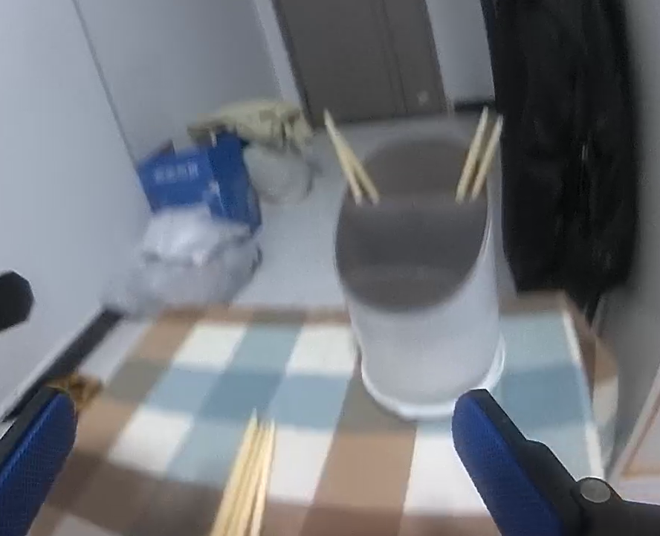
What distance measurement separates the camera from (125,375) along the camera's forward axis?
1.341 ft

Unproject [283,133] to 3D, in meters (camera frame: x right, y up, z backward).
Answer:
(-0.152, 0.459, -1.517)

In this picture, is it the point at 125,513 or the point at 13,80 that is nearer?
the point at 125,513

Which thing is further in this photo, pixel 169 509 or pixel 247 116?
pixel 247 116

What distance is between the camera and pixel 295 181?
1.66 metres

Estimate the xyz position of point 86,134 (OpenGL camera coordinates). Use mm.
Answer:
(-673, 376, -1118)

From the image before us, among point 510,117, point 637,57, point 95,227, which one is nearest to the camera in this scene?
point 637,57

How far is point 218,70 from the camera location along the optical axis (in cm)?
178.4

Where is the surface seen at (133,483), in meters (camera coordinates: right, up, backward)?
(-0.143, -0.164, -0.295)

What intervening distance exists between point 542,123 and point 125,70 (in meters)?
1.30

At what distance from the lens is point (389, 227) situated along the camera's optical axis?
29.9 centimetres

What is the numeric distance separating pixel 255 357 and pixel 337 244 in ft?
0.51

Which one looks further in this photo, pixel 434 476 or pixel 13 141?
pixel 13 141

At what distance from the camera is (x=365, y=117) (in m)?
2.42

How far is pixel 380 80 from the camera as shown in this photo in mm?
2274

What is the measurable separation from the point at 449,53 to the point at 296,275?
5.116 feet

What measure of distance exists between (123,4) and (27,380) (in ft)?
3.96

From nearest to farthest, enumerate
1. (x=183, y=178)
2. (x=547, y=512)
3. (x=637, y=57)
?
1. (x=547, y=512)
2. (x=637, y=57)
3. (x=183, y=178)

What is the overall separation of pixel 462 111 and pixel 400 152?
2.17m

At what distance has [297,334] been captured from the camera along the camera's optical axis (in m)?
0.42

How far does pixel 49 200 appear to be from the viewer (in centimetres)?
100.4

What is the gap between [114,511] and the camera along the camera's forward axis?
0.27m

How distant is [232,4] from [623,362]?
6.987 feet
